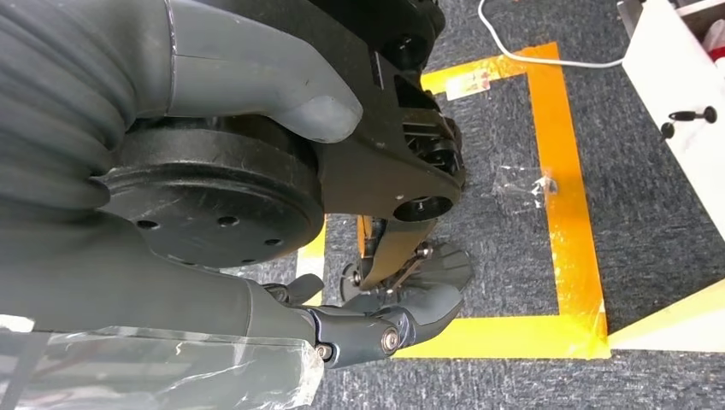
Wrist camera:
Query: At what distance from the camera does point 391,381 appear, in centimeters? Reply in plain English.
Result: It's about 63.2 cm away.
Query: Point 490,253 — depth, in centimeters? Reply in plain English.
Result: Maybe 64.3 cm.
Query: How much distance separates the camera from point 675,327, in centimeters? Reply in plain English.
Result: Around 27.9 cm.
